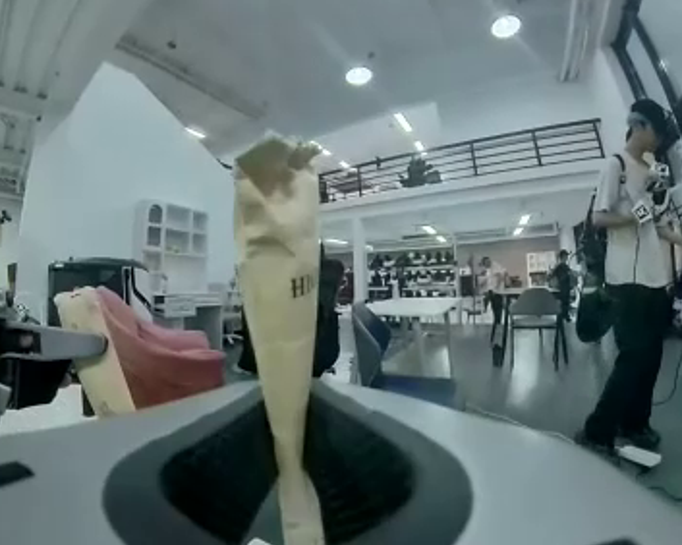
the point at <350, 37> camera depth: 4.63 metres
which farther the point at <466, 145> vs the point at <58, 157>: The point at <466, 145>
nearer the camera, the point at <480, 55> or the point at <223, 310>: The point at <223, 310>
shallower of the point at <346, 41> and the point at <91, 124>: The point at <91, 124>
